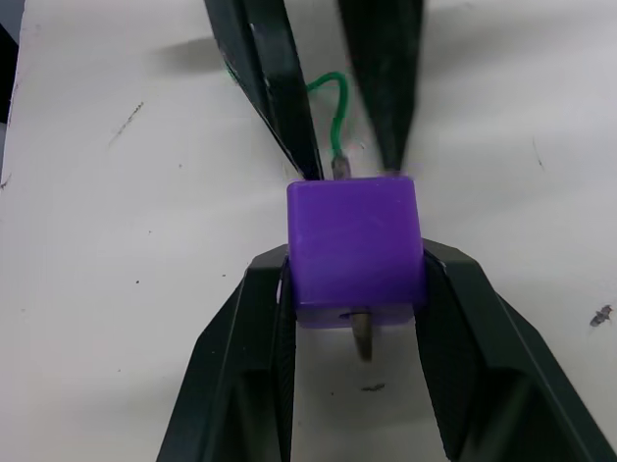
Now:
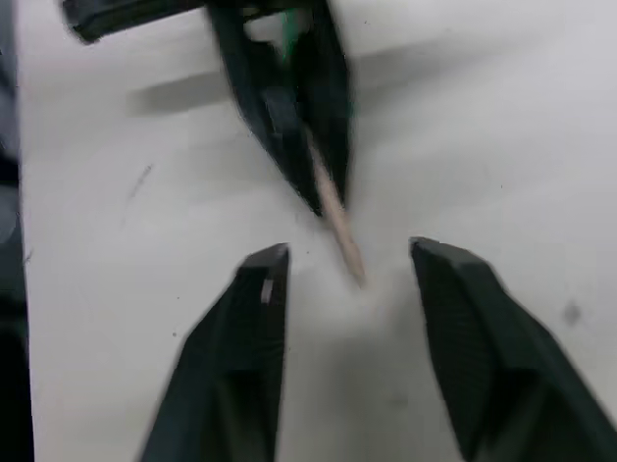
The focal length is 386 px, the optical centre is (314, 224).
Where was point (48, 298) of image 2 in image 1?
[15, 231]
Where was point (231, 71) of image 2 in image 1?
moved
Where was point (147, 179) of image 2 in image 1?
[135, 117]
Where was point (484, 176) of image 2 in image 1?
[515, 145]
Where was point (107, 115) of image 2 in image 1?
[105, 47]
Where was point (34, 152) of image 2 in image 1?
[26, 80]
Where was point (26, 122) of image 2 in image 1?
[23, 48]
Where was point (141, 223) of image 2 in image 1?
[122, 162]
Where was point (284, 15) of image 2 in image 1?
out of view
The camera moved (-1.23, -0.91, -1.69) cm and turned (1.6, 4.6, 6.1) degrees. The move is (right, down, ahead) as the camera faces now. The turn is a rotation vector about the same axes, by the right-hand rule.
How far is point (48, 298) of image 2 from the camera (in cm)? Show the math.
Match in image 1: (15, 231)
Lens distortion: small
Corrected for the turn = (15, 231) rotated by (-1.6, -4.6, -6.1) degrees = (-35, 278)
Shift in x = -35 − 48 = -83 px
Pixels from centre = -35 − 314 = -349 px
Depth = (focal length × move right − pixels from centre × move ahead) / shift = (386 × (-1.23) − (-349) × (-1.69)) / (-83) = (-474.78 − 589.81) / (-83) = -1064.59 / (-83) = 12.8 cm
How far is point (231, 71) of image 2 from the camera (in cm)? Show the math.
Match in image 1: it moved, so can't triangulate
Estimated depth ≈ 11.0 cm
